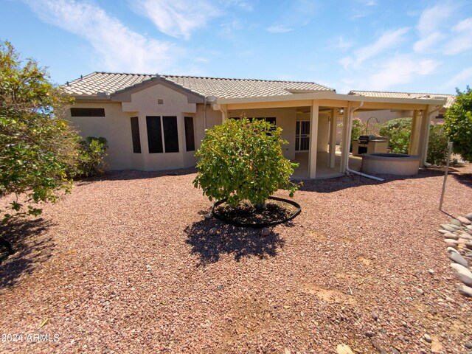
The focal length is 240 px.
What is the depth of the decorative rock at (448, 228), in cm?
458.4
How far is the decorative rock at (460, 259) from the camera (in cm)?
351.8
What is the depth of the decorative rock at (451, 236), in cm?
425.0
